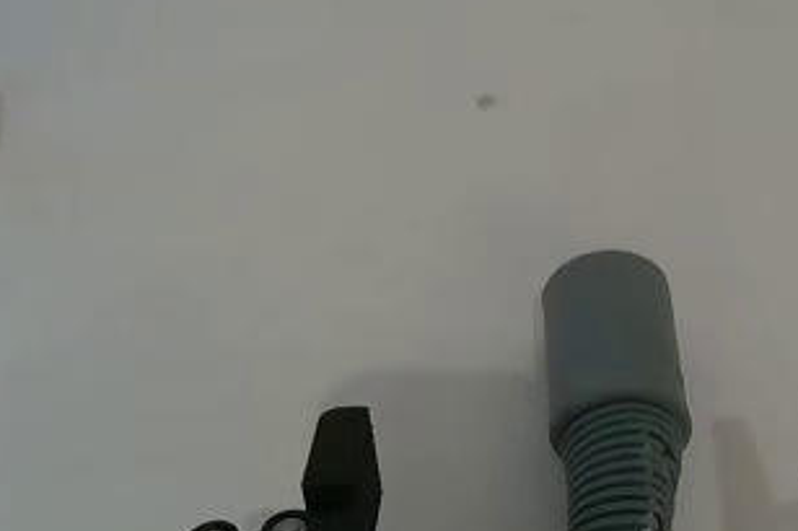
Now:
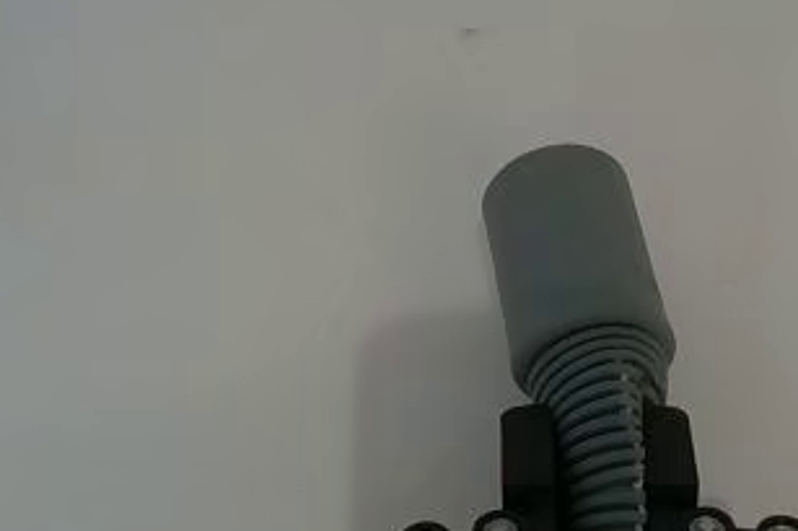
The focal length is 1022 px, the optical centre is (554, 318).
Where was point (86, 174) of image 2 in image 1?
[134, 224]
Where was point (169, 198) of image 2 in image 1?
[212, 248]
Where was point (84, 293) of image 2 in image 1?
[133, 336]
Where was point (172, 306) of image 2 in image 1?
[216, 350]
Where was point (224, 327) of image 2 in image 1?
[264, 370]
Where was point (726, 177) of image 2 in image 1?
[726, 240]
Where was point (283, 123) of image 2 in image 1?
[317, 180]
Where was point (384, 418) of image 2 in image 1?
[414, 457]
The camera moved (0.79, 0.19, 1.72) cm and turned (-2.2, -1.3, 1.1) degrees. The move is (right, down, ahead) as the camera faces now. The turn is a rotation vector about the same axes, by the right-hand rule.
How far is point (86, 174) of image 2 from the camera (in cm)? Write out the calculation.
Match in image 1: (134, 224)
Lens distortion: small
Corrected for the turn = (134, 224) rotated by (2.2, 1.3, -1.1) degrees = (157, 193)
Disparity in x = 157 − 86 = 71 px
Pixels from centre = 157 − 554 = -397 px
Depth = (focal length × move right − pixels from centre × move ahead) / disparity = (1022 × 0.79 − (-397) × 1.72) / 71 = (807.38 − (-682.84)) / 71 = 1490.22 / 71 = 21.0 cm
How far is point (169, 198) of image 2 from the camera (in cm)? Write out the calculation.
Match in image 1: (212, 248)
Lens distortion: small
Corrected for the turn = (212, 248) rotated by (2.2, 1.3, -1.1) degrees = (235, 215)
Disparity in x = 235 − 169 = 66 px
Pixels from centre = 235 − 554 = -319 px
Depth = (focal length × move right − pixels from centre × move ahead) / disparity = (1022 × 0.79 − (-319) × 1.72) / 66 = (807.38 − (-548.68)) / 66 = 1356.06 / 66 = 20.5 cm
